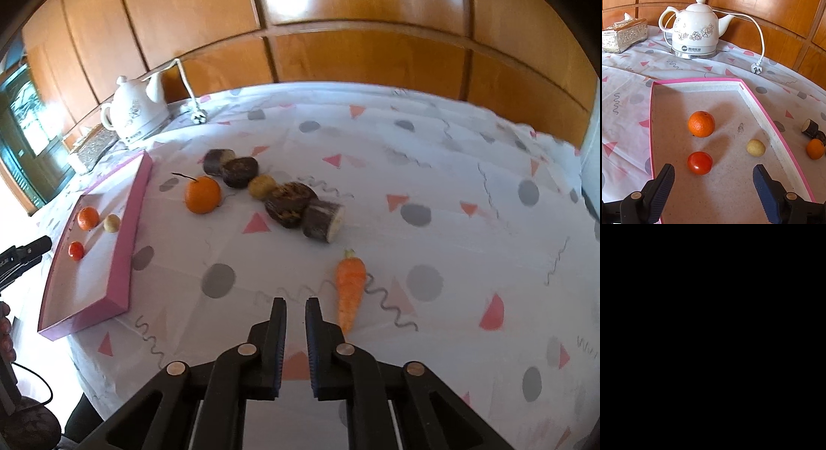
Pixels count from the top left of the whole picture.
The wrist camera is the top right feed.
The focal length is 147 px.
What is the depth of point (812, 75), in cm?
42.3
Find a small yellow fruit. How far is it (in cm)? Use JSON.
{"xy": [756, 148], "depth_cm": 19.9}
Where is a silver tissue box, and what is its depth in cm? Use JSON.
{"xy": [625, 32], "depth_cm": 35.7}
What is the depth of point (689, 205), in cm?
15.1
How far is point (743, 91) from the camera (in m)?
0.296
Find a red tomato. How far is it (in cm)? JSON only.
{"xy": [699, 163], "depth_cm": 16.7}
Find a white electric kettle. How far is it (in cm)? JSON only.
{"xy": [694, 30], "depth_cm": 33.3}
